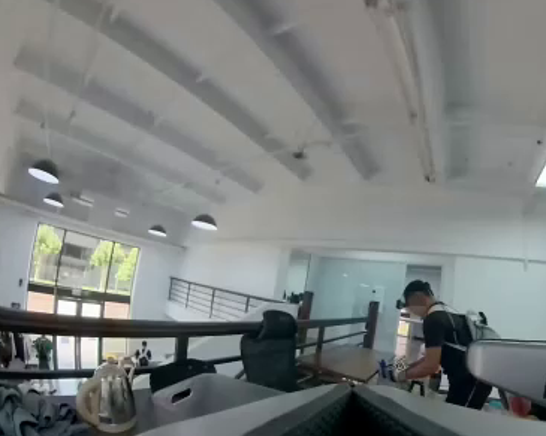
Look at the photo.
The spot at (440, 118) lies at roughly 7 feet from the camera.
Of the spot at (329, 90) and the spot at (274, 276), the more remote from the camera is the spot at (274, 276).
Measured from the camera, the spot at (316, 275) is 19 feet away.
